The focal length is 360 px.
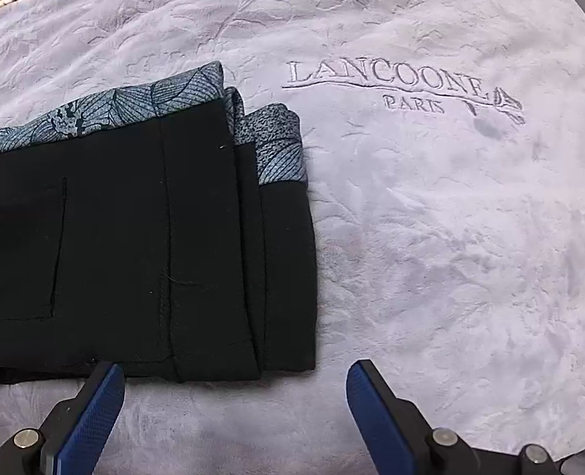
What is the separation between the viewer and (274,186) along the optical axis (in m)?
0.21

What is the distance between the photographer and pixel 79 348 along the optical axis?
177mm

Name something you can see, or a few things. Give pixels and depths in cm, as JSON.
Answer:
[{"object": "stitched lettering", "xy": [392, 90], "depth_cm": 29.8}]

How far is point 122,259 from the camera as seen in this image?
0.19m

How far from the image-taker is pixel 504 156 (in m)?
0.28

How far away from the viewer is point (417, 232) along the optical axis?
0.765 ft

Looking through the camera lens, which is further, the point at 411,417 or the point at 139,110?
the point at 139,110

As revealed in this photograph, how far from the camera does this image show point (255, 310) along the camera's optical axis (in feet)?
0.61

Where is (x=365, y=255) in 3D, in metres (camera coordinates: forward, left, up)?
(0.229, -0.048, -0.011)

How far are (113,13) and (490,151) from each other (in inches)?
16.59

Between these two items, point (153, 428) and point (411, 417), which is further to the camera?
point (153, 428)

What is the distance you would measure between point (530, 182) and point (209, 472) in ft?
1.17

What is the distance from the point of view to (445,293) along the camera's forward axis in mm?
222

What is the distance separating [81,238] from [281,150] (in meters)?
0.14

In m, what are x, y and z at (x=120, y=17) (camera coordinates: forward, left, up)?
(0.312, 0.180, 0.258)

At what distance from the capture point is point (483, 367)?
212 mm

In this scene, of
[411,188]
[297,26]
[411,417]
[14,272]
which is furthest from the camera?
[297,26]

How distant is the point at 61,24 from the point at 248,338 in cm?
43.7
